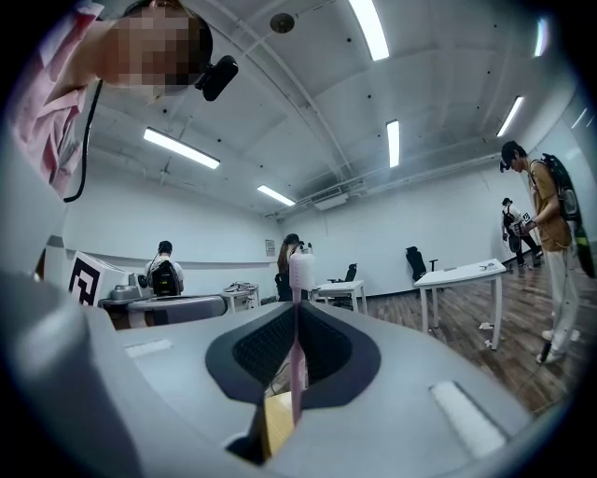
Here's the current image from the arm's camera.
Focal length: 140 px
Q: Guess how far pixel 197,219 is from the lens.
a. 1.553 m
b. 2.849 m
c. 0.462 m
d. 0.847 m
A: b
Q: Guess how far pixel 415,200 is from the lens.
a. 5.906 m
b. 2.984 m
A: b
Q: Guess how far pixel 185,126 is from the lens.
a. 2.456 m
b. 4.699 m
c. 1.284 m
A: c
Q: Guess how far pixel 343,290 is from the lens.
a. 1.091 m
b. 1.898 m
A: b
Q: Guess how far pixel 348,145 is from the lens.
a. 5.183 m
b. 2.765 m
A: b
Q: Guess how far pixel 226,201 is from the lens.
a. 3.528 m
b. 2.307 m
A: a
